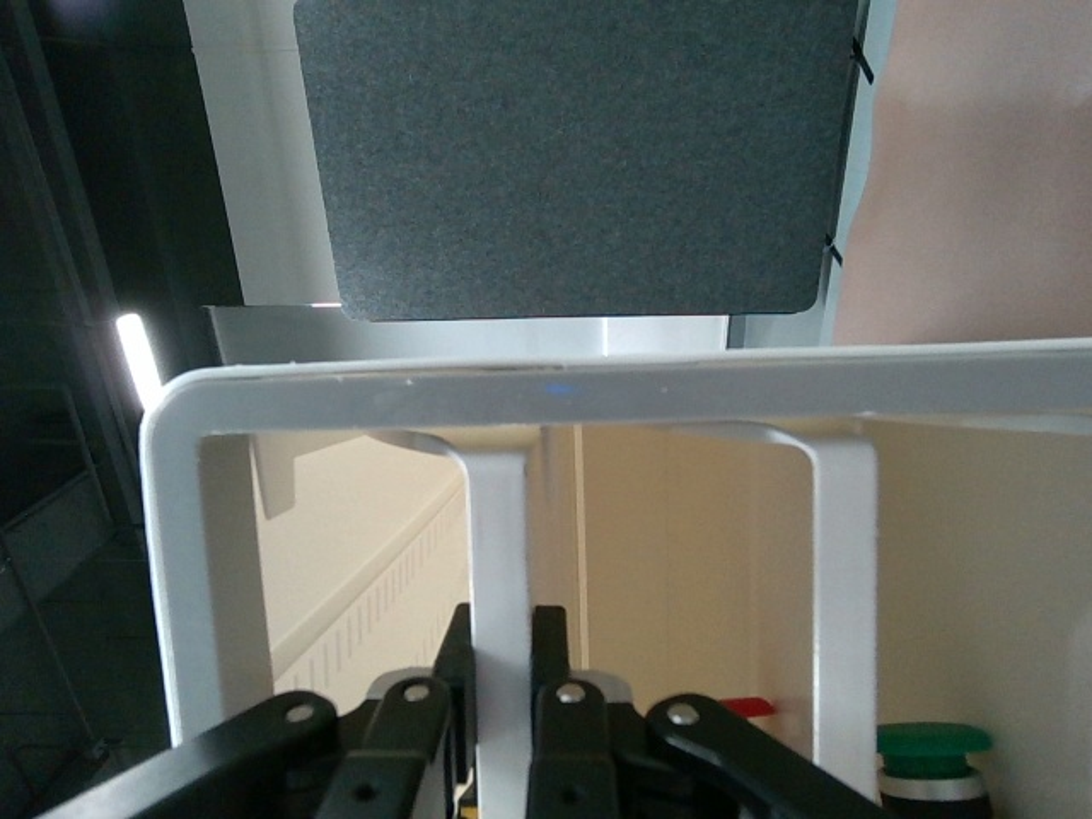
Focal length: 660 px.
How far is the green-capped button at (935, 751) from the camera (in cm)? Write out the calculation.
True size ≈ 1.6 cm
Edge pixels: (935, 722), (935, 778)
Size in pixels = 778 - 722 = 56 px
Depth = focal length × true size / size in pixels = 660 × 1.6 / 56 = 18.9 cm
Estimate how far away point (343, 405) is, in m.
0.124
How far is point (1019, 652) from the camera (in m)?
0.183
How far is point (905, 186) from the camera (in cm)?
43.7
